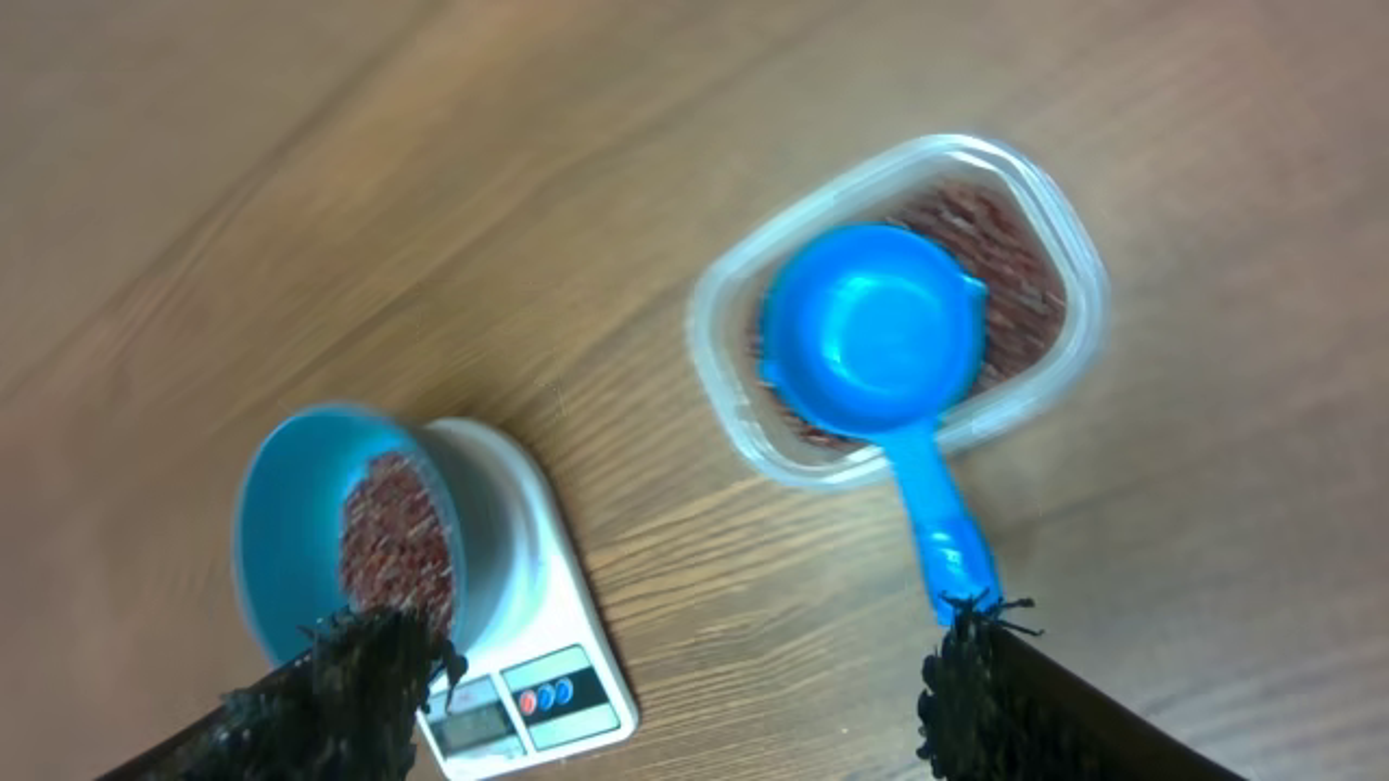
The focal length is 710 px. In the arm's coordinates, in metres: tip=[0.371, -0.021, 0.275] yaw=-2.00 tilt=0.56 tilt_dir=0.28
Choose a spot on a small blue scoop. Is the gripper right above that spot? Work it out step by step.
Small blue scoop: at (875, 304)
Where the gripper would land: (885, 463)
Error right in the picture ≈ -0.009 m
Error up in the picture ≈ 0.070 m
Picture right, in the arm's axes = (cos(yaw), sin(yaw)) = (cos(-2.00), sin(-2.00)) = (-0.416, -0.909)
Picture up, in the arm's axes = (-sin(yaw), cos(yaw)) = (0.909, -0.416)
Move = error right × picture right + error up × picture up = -0.009 × (-0.416, -0.909) + 0.070 × (0.909, -0.416) = (0.067, -0.021) m
Target = tip + move = (0.371, -0.021) + (0.067, -0.021) = (0.438, -0.042) m
Distance to move = √(0.067² + (-0.021)²) = 0.070 m
Lined up (within 0.02 m)? 0.070 ≥ 0.02, so no
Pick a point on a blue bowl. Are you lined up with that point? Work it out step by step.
Blue bowl: at (307, 469)
Where the gripper would land: (885, 463)
Error right in the picture ≈ -0.334 m
Error up in the picture ≈ -0.022 m
Picture right, in the arm's axes = (cos(yaw), sin(yaw)) = (cos(-2.00), sin(-2.00)) = (-0.416, -0.909)
Picture up, in the arm's axes = (-sin(yaw), cos(yaw)) = (0.909, -0.416)
Move = error right × picture right + error up × picture up = -0.334 × (-0.416, -0.909) + (-0.022) × (0.909, -0.416) = (0.119, 0.313) m
Target = tip + move = (0.371, -0.021) + (0.119, 0.313) = (0.490, 0.292) m
Distance to move = √(0.119² + 0.313²) = 0.335 m
Lined up (within 0.02 m)? 0.335 ≥ 0.02, so no
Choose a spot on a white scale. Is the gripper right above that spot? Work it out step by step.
White scale: at (543, 706)
Where the gripper would land: (885, 463)
Error right in the picture ≈ -0.204 m
Error up in the picture ≈ -0.165 m
Picture right, in the arm's axes = (cos(yaw), sin(yaw)) = (cos(-2.00), sin(-2.00)) = (-0.416, -0.909)
Picture up, in the arm's axes = (-sin(yaw), cos(yaw)) = (0.909, -0.416)
Move = error right × picture right + error up × picture up = -0.204 × (-0.416, -0.909) + (-0.165) × (0.909, -0.416) = (-0.065, 0.254) m
Target = tip + move = (0.371, -0.021) + (-0.065, 0.254) = (0.306, 0.233) m
Distance to move = √((-0.065)² + 0.254²) = 0.262 m
Lined up (within 0.02 m)? 0.262 ≥ 0.02, so no
